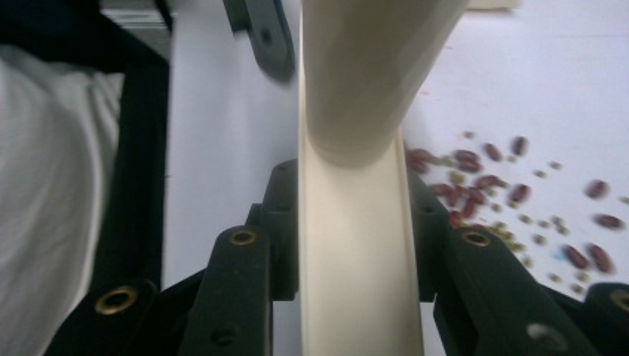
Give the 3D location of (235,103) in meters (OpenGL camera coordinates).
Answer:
(-0.053, 0.050, -0.217)

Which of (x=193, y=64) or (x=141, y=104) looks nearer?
(x=193, y=64)

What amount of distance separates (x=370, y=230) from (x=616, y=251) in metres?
0.215

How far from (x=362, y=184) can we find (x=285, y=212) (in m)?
0.022

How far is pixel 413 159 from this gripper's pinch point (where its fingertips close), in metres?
0.115

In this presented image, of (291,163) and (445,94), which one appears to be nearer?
(291,163)

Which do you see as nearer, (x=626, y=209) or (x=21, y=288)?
(x=21, y=288)

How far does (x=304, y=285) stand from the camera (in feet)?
0.239

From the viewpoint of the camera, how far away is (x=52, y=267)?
0.167m

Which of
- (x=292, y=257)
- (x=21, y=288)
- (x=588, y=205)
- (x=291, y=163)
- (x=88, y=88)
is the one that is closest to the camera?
(x=292, y=257)

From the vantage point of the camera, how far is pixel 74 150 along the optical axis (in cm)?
20.6

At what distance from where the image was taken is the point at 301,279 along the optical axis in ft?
0.241

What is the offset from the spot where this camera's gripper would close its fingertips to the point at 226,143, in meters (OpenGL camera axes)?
(-0.064, 0.028, -0.089)

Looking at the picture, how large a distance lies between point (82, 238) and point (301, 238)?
170 millimetres

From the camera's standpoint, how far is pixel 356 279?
0.073 m

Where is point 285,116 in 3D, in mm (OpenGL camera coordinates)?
(-19, 41, -217)

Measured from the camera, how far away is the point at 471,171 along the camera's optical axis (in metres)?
0.213

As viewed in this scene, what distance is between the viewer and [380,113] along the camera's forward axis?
3.03 inches

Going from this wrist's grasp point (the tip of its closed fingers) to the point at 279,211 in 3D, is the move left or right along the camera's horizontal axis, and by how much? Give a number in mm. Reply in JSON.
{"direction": "left", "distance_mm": 18}

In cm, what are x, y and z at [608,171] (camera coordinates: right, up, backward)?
(21.2, 0.5, -23.1)

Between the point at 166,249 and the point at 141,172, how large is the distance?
75 millimetres

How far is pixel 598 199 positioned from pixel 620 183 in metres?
0.028

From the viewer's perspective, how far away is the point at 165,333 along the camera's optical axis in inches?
2.44

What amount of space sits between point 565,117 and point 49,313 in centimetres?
36.3

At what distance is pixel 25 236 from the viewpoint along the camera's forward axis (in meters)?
0.162

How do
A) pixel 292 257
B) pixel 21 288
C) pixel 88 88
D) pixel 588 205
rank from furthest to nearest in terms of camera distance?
pixel 88 88 > pixel 588 205 > pixel 21 288 > pixel 292 257

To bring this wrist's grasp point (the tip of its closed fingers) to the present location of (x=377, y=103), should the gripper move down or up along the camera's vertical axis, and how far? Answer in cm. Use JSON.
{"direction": "up", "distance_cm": 2.4}
